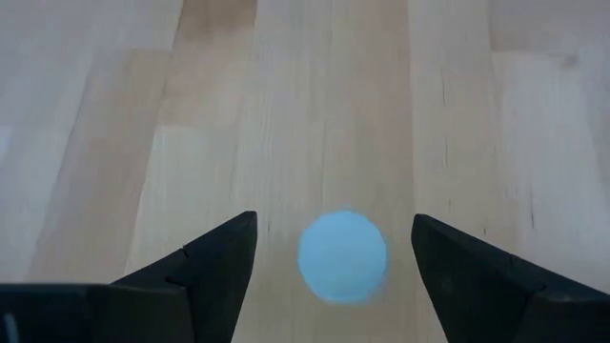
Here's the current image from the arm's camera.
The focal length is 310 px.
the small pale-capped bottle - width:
2.6 centimeters
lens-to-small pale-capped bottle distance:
8.9 centimeters
